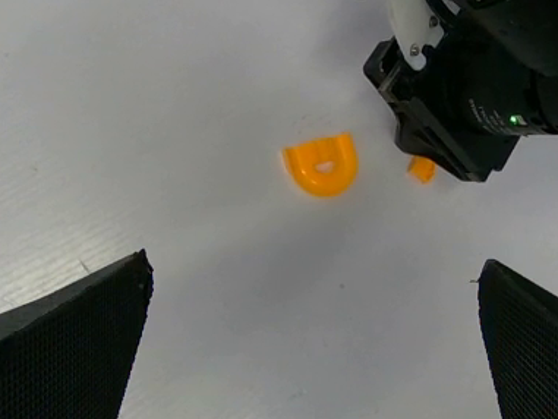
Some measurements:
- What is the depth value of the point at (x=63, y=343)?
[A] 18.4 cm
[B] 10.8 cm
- [B] 10.8 cm
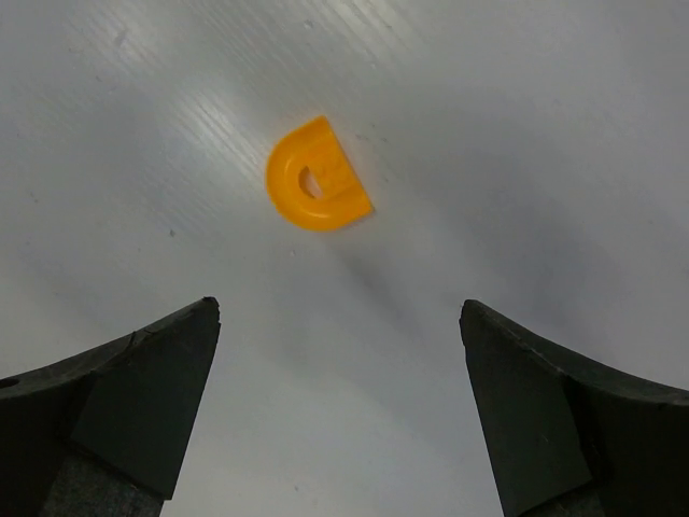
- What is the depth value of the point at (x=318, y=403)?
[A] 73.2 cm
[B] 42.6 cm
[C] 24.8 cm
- [C] 24.8 cm
